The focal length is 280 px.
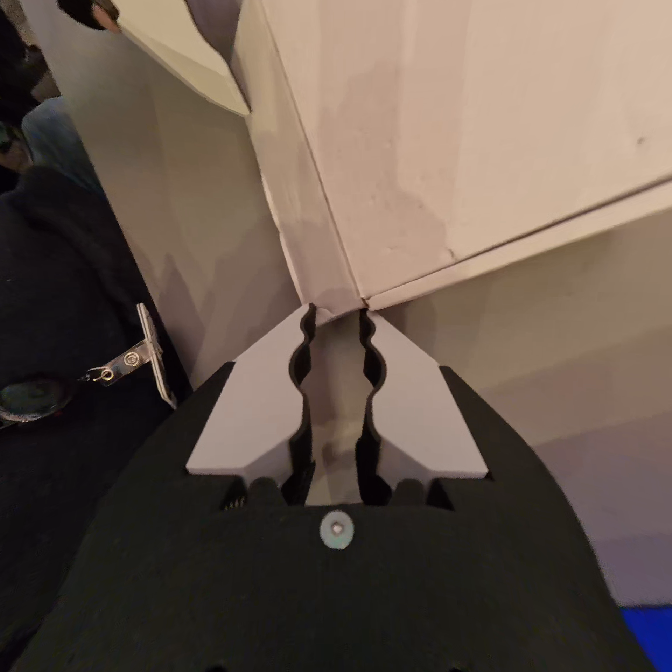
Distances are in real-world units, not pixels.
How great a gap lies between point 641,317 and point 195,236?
26.9 centimetres

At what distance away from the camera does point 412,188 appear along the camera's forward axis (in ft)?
0.330

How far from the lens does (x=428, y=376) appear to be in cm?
8.9

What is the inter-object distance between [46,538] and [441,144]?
28.8 centimetres

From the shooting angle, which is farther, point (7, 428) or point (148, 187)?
point (148, 187)

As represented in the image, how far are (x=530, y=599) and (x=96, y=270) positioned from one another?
0.324 m

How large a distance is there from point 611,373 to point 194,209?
0.275 meters

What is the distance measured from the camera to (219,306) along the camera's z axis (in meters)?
0.217

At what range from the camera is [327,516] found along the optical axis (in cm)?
5.2

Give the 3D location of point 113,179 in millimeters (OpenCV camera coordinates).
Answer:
(-193, -136, 245)

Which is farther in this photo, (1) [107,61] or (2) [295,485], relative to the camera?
(1) [107,61]

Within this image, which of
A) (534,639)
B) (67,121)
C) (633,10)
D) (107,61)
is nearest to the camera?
(534,639)

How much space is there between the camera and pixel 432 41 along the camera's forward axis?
9.0 cm

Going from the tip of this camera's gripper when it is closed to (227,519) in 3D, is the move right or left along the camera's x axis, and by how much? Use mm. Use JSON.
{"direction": "left", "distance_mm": 20}

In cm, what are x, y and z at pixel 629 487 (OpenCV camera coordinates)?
(13.9, 7.2, 13.3)

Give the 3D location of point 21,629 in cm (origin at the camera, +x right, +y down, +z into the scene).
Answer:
(-17.2, 16.1, 15.5)

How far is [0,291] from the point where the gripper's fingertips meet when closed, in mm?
223

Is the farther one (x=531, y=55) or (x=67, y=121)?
(x=67, y=121)

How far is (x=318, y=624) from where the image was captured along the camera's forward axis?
0.040 meters

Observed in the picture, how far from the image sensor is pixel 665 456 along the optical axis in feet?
0.417

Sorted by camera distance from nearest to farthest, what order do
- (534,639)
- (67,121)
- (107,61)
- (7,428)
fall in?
(534,639) → (7,428) → (107,61) → (67,121)

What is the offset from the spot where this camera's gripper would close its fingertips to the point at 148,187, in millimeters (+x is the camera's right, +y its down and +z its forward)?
(-154, -107, 78)

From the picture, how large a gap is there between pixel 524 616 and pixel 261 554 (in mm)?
40

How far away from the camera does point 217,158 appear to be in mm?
201

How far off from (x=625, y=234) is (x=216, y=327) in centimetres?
24.4

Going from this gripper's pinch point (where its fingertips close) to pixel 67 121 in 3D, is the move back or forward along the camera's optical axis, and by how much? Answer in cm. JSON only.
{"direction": "forward", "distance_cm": 12.4}

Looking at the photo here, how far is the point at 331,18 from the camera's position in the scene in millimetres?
104
